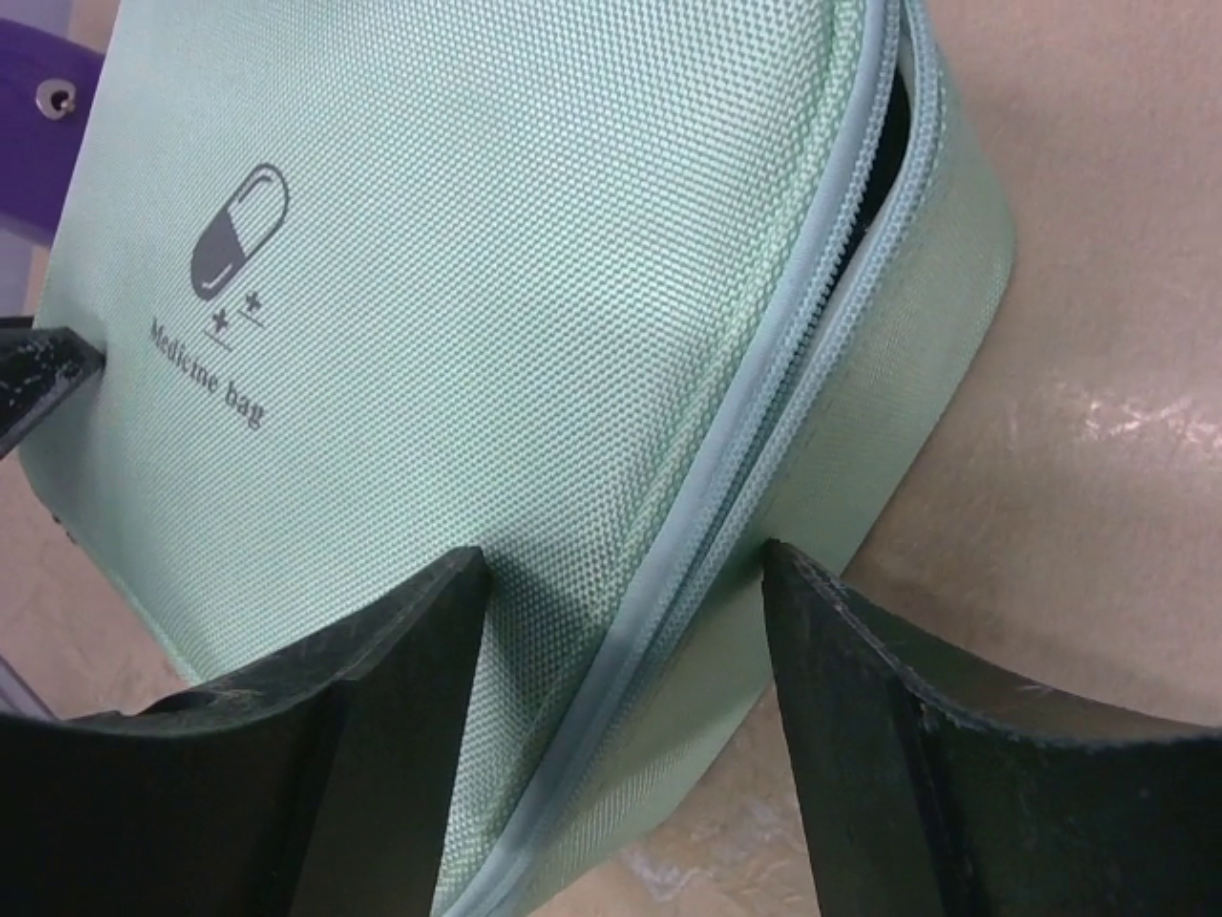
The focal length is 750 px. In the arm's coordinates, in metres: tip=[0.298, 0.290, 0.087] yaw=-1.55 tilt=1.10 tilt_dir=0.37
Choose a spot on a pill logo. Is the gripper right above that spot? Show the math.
Pill logo: pixel (252, 214)
Where the gripper would land: (619, 560)
Error right in the image ≈ -0.078 m
Error up in the image ≈ 0.080 m
Image right, in the arm's axes = (cos(yaw), sin(yaw)) = (cos(-1.55), sin(-1.55)) = (0.021, -1.000)
Image up, in the arm's axes = (-sin(yaw), cos(yaw)) = (1.000, 0.021)
Move = error right × image right + error up × image up = -0.078 × (0.021, -1.000) + 0.080 × (1.000, 0.021) = (0.078, 0.080) m
New position = tip + move = (0.298, 0.290) + (0.078, 0.080) = (0.376, 0.370) m
Length of the move = √(0.078² + 0.080²) = 0.112 m
Lined up (within 0.02 m)? 0.112 ≥ 0.02, so no
